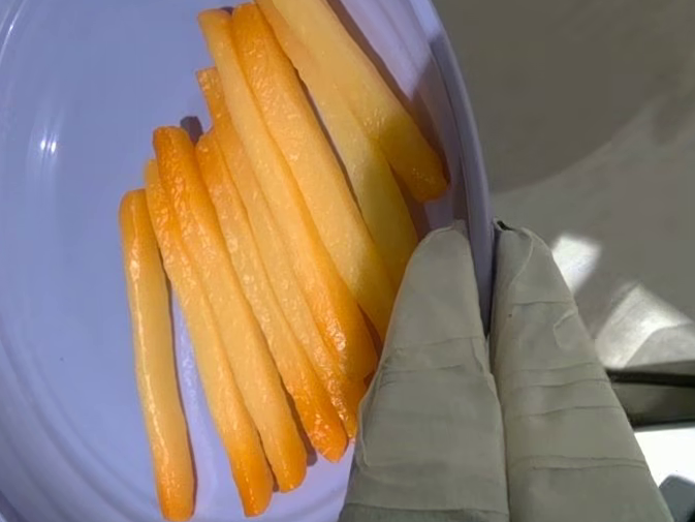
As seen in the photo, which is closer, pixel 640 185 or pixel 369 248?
pixel 369 248

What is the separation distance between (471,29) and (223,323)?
0.169 meters

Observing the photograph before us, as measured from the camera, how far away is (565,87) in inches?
9.85

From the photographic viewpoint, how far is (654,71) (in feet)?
0.753

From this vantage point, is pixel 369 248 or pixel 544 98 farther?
pixel 544 98

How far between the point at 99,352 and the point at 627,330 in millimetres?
190

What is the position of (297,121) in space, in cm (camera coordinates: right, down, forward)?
(-1.0, -3.0, 14.8)

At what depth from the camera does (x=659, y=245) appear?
9.41 inches

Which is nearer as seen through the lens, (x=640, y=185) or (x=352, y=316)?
(x=352, y=316)

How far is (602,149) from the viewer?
0.805ft

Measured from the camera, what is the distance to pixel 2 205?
220mm

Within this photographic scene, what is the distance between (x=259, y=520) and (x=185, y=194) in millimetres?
88

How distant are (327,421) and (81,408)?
3.79 inches

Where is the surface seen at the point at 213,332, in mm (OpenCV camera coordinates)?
(-33, 18, 170)

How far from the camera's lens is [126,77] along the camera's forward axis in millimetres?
194

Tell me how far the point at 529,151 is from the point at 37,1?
174 millimetres

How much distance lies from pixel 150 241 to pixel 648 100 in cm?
17.6

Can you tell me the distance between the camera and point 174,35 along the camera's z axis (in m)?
0.183

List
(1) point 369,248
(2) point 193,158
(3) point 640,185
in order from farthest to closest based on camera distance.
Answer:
(3) point 640,185, (2) point 193,158, (1) point 369,248

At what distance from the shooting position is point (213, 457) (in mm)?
186

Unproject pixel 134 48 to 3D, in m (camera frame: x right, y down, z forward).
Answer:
(-0.058, -0.058, 0.190)

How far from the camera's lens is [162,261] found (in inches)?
7.29

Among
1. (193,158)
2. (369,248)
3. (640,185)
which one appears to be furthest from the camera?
(640,185)
